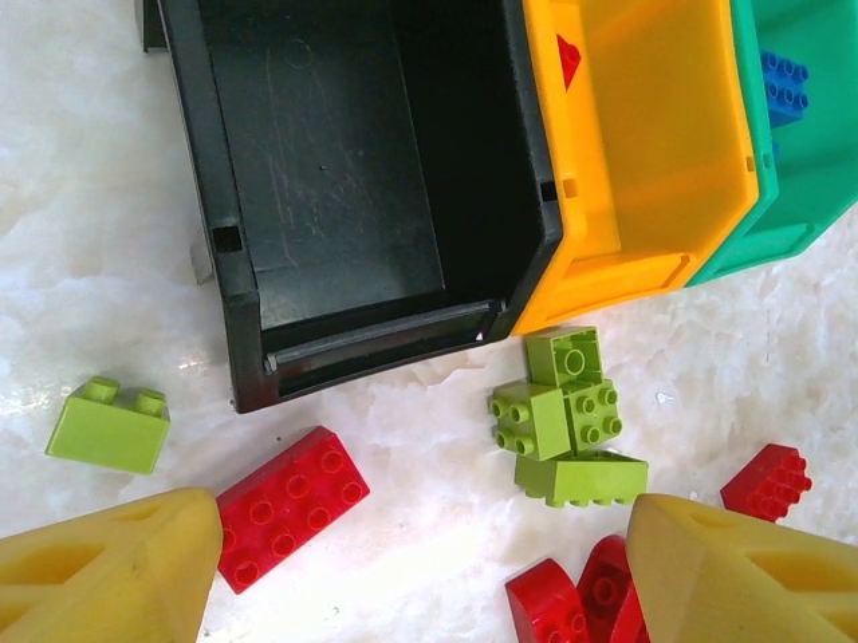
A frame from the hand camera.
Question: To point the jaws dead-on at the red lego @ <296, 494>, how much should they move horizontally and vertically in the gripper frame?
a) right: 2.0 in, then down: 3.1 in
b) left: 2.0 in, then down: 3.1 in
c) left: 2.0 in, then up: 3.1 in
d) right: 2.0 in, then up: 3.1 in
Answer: b) left: 2.0 in, then down: 3.1 in

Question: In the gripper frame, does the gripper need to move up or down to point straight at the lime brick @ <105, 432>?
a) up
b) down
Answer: b) down

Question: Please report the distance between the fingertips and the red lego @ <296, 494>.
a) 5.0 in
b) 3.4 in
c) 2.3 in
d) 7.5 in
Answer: a) 5.0 in

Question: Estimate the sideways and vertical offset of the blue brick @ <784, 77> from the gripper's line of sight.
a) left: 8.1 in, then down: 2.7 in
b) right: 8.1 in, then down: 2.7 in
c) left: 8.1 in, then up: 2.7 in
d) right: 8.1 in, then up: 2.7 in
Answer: d) right: 8.1 in, then up: 2.7 in

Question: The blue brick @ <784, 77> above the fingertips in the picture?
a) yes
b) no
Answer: a) yes

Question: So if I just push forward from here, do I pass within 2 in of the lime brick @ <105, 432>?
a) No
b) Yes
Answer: a) No

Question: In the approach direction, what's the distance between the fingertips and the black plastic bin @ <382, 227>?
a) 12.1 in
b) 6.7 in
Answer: b) 6.7 in

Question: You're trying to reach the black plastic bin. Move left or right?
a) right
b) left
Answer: b) left

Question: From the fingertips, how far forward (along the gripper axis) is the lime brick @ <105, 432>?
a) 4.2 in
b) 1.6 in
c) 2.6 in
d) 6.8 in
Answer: c) 2.6 in

